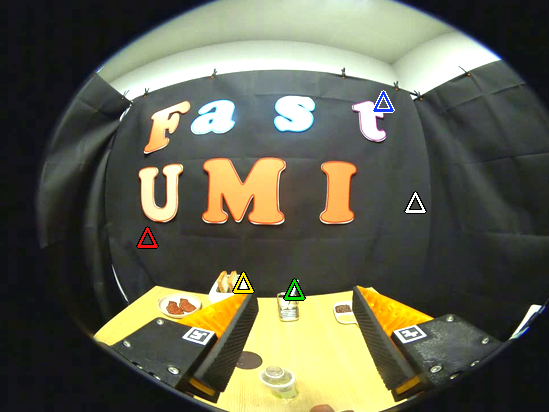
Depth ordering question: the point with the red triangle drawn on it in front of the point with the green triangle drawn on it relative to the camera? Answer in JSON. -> {"result": false}
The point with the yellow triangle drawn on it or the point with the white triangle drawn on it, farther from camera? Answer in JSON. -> {"result": "point with the white triangle drawn on it"}
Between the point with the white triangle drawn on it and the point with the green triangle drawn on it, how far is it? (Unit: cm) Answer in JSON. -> {"result_cm": 73.7}
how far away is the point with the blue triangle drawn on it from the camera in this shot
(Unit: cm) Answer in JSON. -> {"result_cm": 77.4}
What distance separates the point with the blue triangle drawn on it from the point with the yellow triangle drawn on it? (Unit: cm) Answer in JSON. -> {"result_cm": 124.1}
